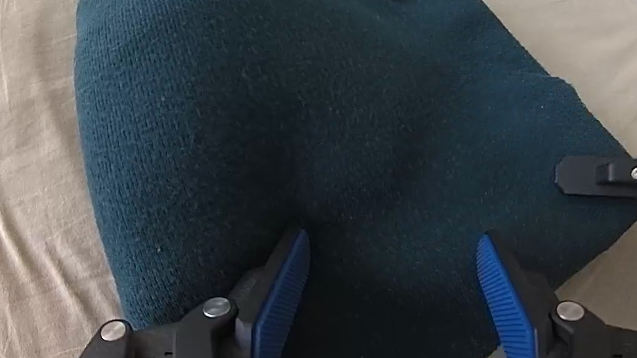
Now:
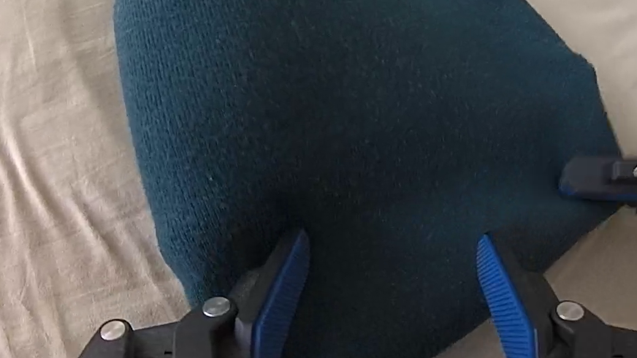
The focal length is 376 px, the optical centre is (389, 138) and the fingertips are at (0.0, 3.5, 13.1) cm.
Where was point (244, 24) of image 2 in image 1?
[191, 79]
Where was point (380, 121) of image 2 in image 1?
[332, 180]
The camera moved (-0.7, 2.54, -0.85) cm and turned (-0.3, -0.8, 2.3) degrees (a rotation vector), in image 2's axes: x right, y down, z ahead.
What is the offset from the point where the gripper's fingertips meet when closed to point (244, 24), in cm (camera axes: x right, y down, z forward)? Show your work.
In image 1: (191, 79)
Lens distortion: too large to triangulate
Estimated depth ~ 11.2 cm
Right of the camera ~ -4.7 cm
Down from the camera ~ -3.7 cm
From the fingertips = (right, down, depth) - fingertips = (-4.7, -3.7, 11.2) - (0.0, 3.5, 13.1) = (-4.7, -7.2, -1.9) cm
Between the fingers? no
